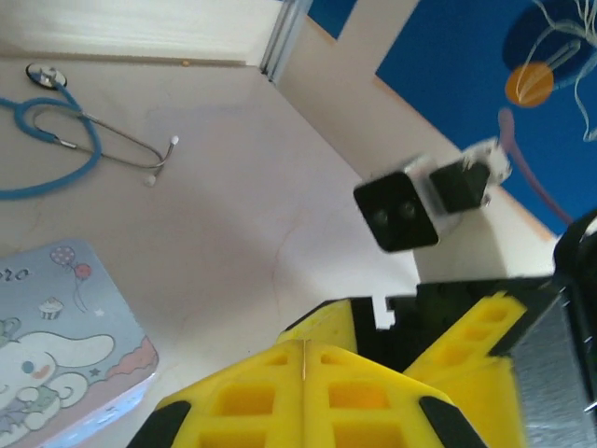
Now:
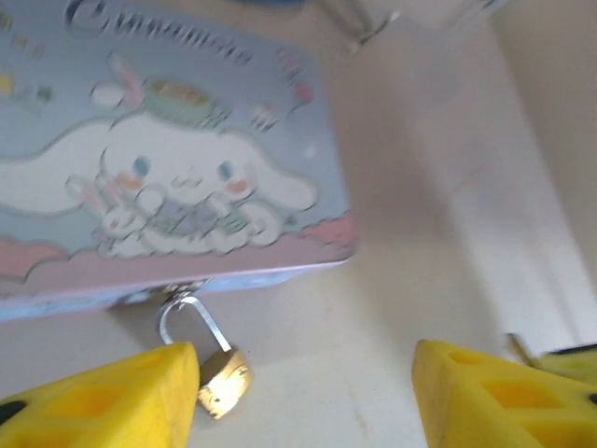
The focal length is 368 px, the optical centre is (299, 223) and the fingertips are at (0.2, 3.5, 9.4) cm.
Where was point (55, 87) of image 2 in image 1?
out of view
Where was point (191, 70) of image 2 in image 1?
out of view
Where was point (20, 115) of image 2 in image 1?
out of view
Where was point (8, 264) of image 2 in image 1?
out of view
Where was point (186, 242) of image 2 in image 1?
[6, 436]
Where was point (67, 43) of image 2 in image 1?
out of view
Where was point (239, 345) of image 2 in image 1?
out of view
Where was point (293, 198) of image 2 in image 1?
[92, 355]
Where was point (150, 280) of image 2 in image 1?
out of view
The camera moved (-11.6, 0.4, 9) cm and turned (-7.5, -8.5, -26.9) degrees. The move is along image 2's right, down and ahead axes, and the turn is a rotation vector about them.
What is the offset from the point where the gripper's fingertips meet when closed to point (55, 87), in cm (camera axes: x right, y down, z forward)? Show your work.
Match in image 1: out of view, so can't triangulate
Depth ~ 13.6 cm
Right of the camera = (x - centre x) * depth / focal length = (55 - 299) * 13.6 / 368 = -9.0 cm
Down from the camera = (y - centre y) * depth / focal length = (87 - 223) * 13.6 / 368 = -5.0 cm
Offset = (right, down, depth) - fingertips = (-9.0, -5.0, 13.6) - (0.2, 3.5, 9.4) = (-9.2, -8.5, 4.2) cm
Would closing now pinch that exact spot? no
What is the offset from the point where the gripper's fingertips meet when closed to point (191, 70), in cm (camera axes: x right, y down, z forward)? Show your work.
Match in image 1: out of view, so can't triangulate
Depth ~ 16.9 cm
Right of the camera = (x - centre x) * depth / focal length = (191 - 299) * 16.9 / 368 = -5.0 cm
Down from the camera = (y - centre y) * depth / focal length = (70 - 223) * 16.9 / 368 = -7.0 cm
Offset = (right, down, depth) - fingertips = (-5.0, -7.0, 16.9) - (0.2, 3.5, 9.4) = (-5.2, -10.5, 7.5) cm
Would closing now pinch that exact spot? no
